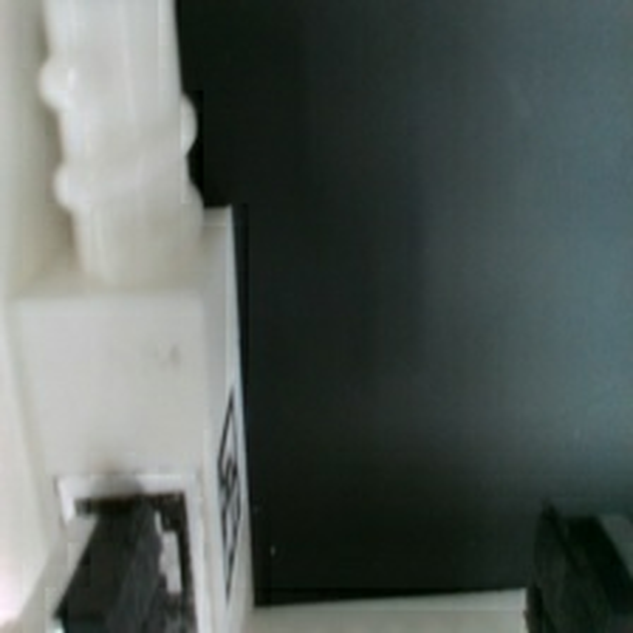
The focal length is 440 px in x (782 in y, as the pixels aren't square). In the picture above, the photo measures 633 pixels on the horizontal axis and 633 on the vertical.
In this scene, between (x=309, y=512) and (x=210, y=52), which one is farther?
(x=309, y=512)

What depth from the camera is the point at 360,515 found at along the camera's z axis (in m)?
0.116

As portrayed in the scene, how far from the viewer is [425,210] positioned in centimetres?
9.9

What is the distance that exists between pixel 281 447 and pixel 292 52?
5.3 cm

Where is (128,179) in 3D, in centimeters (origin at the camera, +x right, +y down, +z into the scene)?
(-2.9, -1.1, 6.8)

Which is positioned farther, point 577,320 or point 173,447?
point 577,320

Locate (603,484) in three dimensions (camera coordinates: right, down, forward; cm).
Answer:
(7.3, 2.5, 11.5)

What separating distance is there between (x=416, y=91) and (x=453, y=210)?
0.017 metres

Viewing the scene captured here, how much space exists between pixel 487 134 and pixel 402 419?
42 mm

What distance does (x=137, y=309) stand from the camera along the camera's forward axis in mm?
75

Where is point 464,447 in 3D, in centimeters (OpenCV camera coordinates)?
(3.6, 1.9, 11.2)

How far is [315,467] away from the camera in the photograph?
112 mm

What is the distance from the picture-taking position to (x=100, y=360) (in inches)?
2.93

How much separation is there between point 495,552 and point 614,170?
6.0 centimetres

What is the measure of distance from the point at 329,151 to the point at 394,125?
0.046ft

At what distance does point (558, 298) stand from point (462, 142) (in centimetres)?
3.2

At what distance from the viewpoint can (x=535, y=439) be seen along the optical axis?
112mm

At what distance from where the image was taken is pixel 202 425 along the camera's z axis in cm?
8.0

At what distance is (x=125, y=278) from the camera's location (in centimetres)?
7.6

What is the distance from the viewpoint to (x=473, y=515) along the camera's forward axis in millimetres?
116
